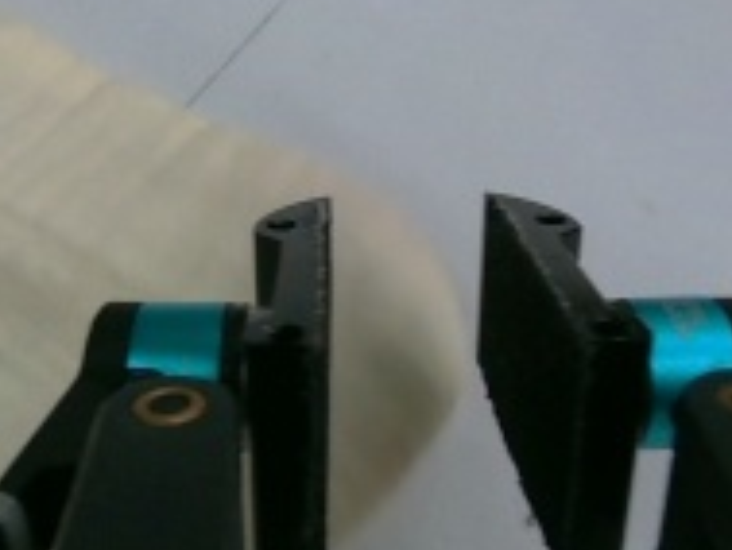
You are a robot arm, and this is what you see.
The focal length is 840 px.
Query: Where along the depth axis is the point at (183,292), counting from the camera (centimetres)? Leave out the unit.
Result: 14.8
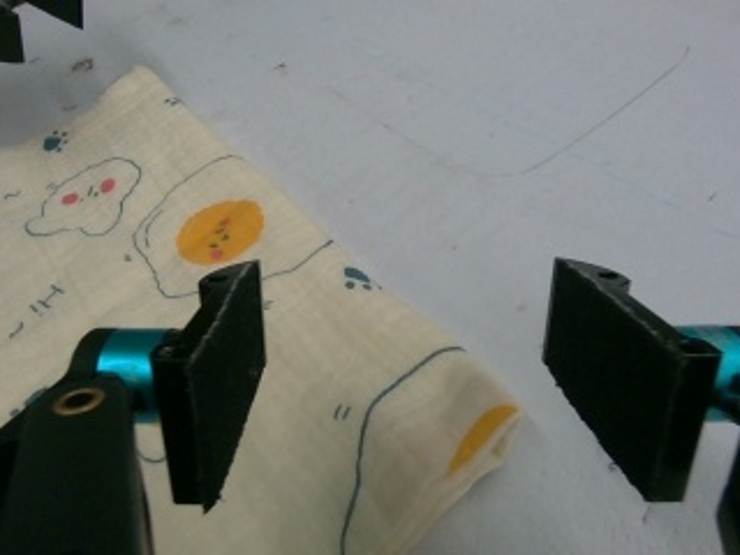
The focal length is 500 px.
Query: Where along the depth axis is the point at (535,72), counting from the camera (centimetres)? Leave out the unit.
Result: 24.8
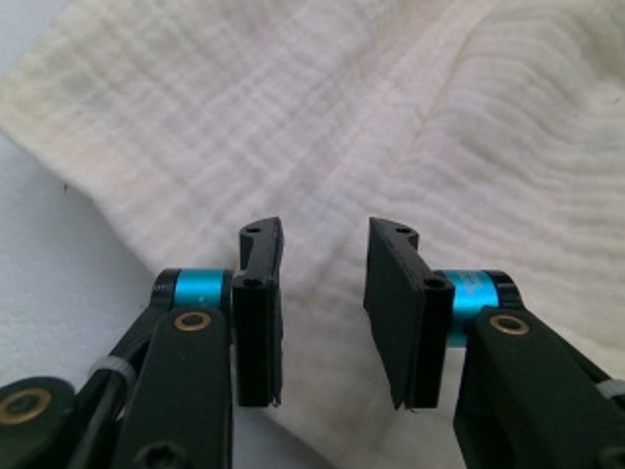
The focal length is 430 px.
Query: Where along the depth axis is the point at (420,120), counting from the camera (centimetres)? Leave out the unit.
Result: 13.8
